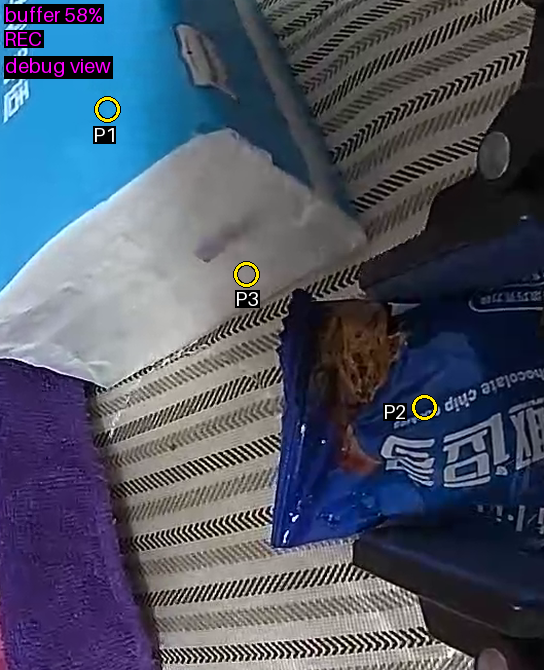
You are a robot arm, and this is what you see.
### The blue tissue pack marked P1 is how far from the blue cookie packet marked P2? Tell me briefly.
roughly 0.078 meters

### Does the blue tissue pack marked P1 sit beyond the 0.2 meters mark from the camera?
no

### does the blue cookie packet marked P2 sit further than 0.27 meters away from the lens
no

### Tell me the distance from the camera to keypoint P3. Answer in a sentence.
I'd estimate 0.142 meters.

